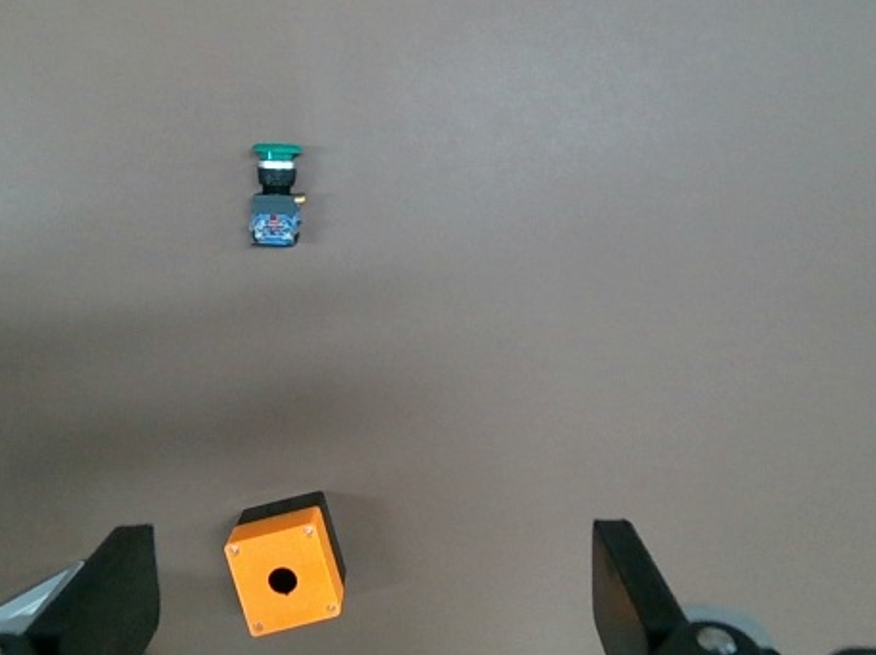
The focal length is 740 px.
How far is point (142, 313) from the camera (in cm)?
60.3
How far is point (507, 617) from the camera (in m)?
0.640
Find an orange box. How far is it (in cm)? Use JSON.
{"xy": [286, 560], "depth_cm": 56.5}
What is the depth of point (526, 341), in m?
0.612
